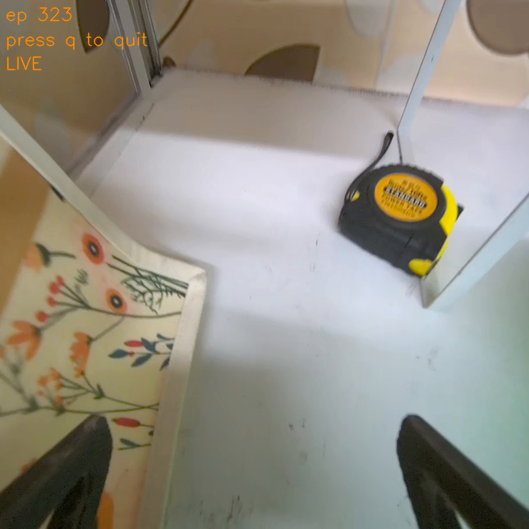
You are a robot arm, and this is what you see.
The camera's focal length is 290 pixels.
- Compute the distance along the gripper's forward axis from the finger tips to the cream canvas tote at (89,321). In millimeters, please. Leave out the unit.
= 41
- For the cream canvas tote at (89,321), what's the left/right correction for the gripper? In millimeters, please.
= 70 to the left
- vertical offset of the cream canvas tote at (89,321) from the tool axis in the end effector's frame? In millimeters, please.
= 11 up
